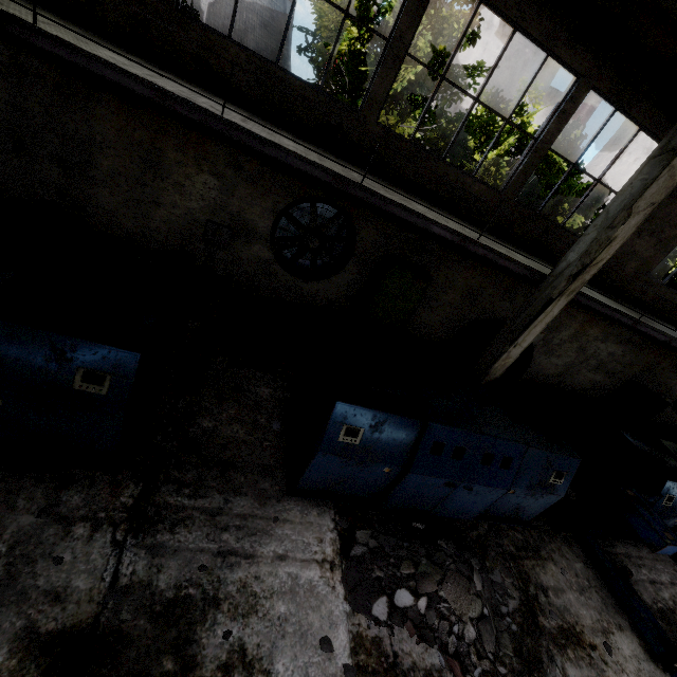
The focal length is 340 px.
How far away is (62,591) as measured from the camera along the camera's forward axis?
11.1 ft

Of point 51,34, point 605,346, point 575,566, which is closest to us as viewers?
point 51,34

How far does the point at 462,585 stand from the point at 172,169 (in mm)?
9373

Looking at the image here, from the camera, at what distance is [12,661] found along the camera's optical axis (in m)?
2.93

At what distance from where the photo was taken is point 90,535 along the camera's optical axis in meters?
3.82

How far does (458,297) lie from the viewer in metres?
10.3

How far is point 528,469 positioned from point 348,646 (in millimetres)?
4073

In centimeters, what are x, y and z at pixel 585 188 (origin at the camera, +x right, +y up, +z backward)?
(1743, 1056, -2389)

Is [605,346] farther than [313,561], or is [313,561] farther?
[605,346]

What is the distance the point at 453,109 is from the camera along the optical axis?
65.6 metres

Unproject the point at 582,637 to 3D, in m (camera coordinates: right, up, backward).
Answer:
(3.95, -4.84, -5.48)

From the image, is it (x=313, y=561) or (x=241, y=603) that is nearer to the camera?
(x=241, y=603)

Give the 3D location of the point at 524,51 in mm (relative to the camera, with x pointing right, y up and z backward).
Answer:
(33558, 51914, -61188)

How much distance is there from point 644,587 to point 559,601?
9.38 ft

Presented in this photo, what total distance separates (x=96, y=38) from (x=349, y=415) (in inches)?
296

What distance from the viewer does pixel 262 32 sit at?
183ft

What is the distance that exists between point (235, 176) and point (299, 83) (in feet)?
7.53

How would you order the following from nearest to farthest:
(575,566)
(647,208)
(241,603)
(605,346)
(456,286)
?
(241,603), (647,208), (575,566), (456,286), (605,346)

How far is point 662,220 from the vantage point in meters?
9.52

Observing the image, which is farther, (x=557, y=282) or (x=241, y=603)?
(x=557, y=282)

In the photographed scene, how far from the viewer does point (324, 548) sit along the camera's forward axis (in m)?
4.82

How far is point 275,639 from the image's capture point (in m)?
3.81

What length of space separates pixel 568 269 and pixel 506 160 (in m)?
15.3
